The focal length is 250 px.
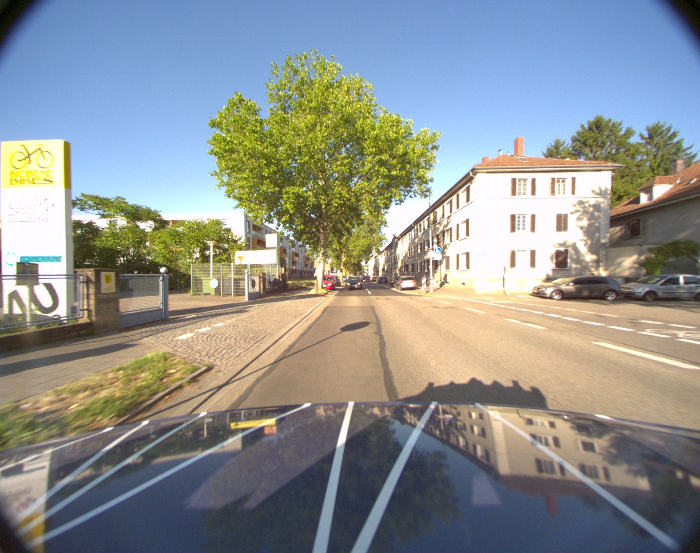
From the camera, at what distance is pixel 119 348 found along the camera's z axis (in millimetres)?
5397

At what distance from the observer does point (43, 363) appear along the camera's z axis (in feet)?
14.6

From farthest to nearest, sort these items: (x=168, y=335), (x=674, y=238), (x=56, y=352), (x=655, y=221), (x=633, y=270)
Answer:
(x=655, y=221), (x=674, y=238), (x=633, y=270), (x=168, y=335), (x=56, y=352)

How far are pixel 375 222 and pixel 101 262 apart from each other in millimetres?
37280

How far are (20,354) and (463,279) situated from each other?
77.8 ft

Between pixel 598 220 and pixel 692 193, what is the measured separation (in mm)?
5759

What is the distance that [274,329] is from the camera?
7.53 meters

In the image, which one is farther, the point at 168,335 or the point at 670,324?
the point at 670,324

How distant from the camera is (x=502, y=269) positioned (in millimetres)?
19424

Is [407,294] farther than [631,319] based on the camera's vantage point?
Yes

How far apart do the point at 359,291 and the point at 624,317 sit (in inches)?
657

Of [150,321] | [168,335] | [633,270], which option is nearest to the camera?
[168,335]

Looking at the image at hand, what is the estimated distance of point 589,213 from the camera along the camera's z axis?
19172 millimetres

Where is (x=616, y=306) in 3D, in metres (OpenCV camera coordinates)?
(12.83, 1.34, 11.88)

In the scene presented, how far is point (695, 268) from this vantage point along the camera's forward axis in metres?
16.7

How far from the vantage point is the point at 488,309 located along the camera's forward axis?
11.4 m

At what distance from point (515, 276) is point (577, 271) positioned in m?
4.87

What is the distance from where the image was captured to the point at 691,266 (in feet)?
58.8

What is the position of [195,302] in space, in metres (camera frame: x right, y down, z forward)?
(-9.21, 1.36, 14.51)

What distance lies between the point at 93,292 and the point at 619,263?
28.8m

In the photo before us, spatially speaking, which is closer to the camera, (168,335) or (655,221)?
(168,335)

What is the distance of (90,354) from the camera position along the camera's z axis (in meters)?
4.95

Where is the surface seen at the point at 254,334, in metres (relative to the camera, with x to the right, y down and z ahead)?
(-2.68, 1.54, 6.83)
